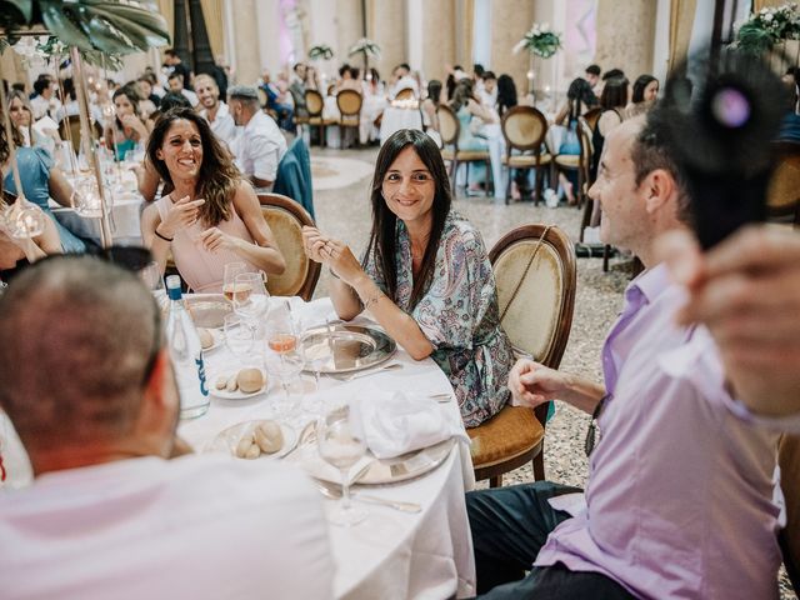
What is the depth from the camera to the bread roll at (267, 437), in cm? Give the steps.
Opposite edges: (269, 420), (269, 454)
Real size across the view ≈ 6.9 cm
Size in the image = 454 − 420 = 34 px
Focal length ≈ 660 px
Distance = focal length × real size / size in the image = 660 × 6.9 / 34 = 133.9 cm
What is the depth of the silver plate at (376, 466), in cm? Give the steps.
Opposite edges: (300, 460), (448, 456)
Real size across the view ≈ 28.6 cm
Size in the image = √((448 − 300)² + (460 − 456)²) = 148 px
Distance = focal length × real size / size in the image = 660 × 28.6 / 148 = 127.5 cm
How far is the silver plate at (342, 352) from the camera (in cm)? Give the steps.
Opposite edges: (300, 348), (396, 348)
Real size across the view ≈ 27.4 cm
Size in the image = 396 − 300 = 96 px
Distance = focal length × real size / size in the image = 660 × 27.4 / 96 = 188.4 cm
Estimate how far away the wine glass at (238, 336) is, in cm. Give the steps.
Opposite edges: (238, 316), (238, 358)
Real size across the view ≈ 11.8 cm
Size in the image = 358 − 316 = 42 px
Distance = focal length × real size / size in the image = 660 × 11.8 / 42 = 185.4 cm
